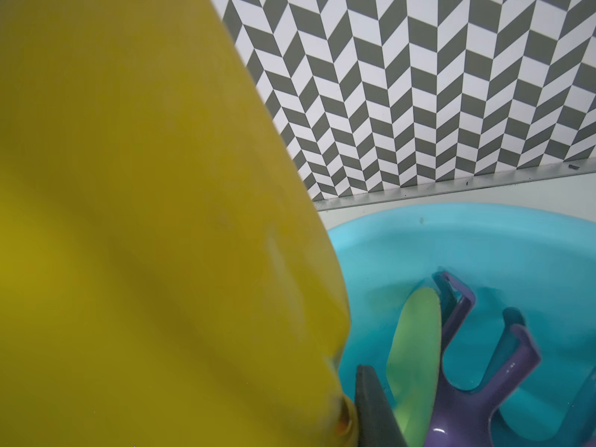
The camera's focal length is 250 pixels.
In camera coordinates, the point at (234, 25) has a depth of 0.254 m.
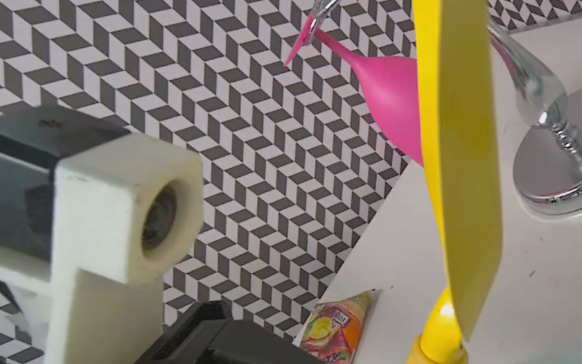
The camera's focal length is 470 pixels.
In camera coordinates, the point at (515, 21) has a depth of 0.717 m.
